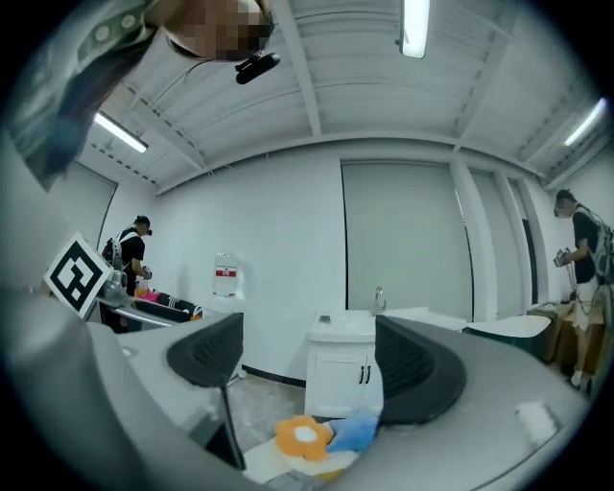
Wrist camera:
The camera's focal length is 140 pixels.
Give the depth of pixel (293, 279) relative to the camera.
1317 mm

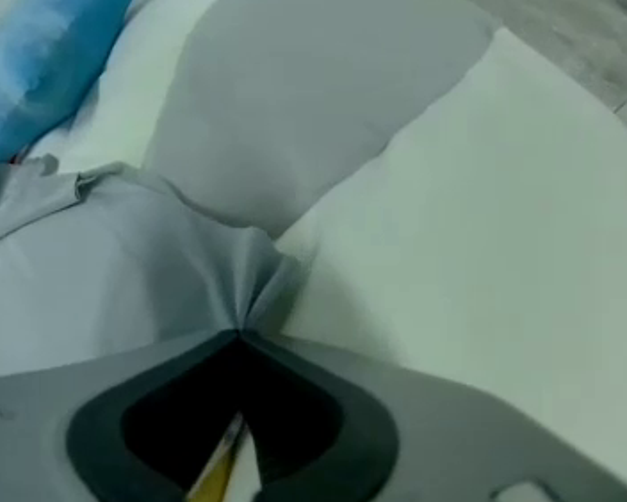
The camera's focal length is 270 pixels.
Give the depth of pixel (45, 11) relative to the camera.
109 mm

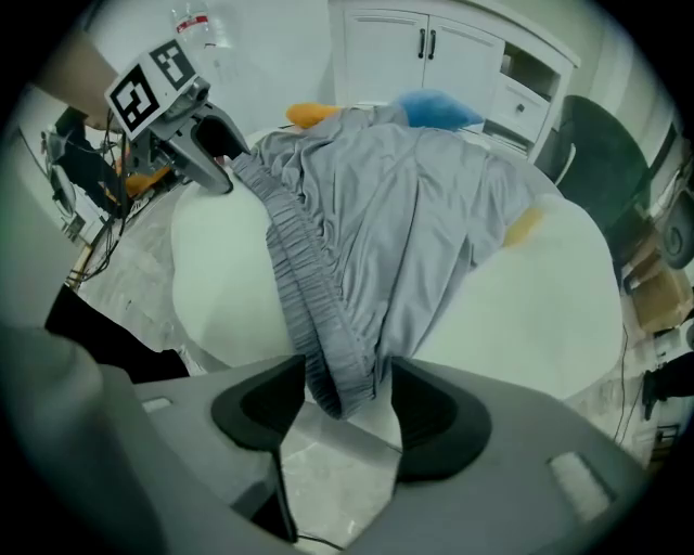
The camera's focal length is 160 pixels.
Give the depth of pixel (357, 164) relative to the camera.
130 mm

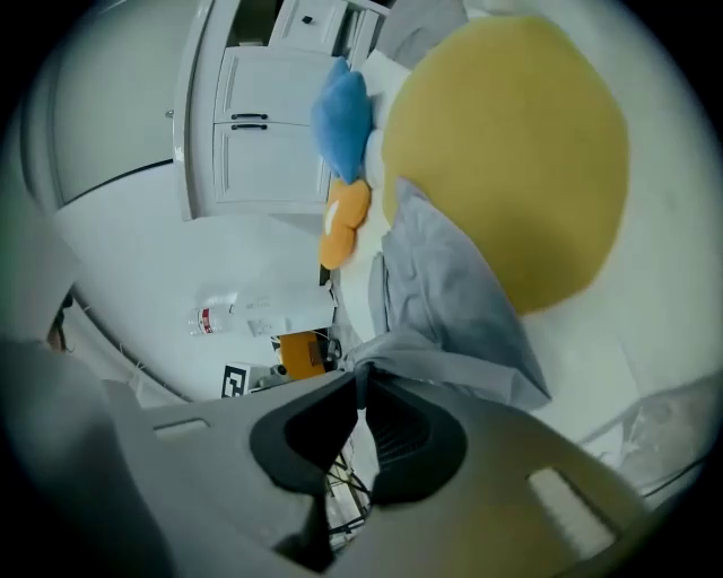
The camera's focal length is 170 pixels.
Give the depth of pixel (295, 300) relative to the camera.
1355 mm

